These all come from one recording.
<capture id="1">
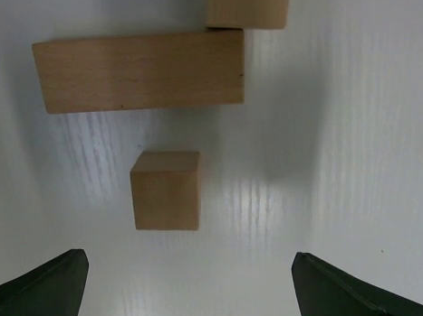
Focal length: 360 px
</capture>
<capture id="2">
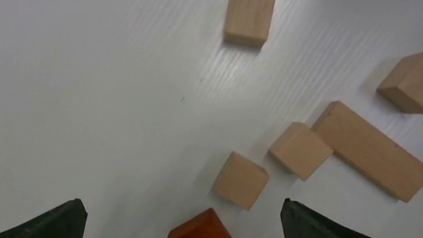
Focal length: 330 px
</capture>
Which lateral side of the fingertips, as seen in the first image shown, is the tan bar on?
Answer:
left
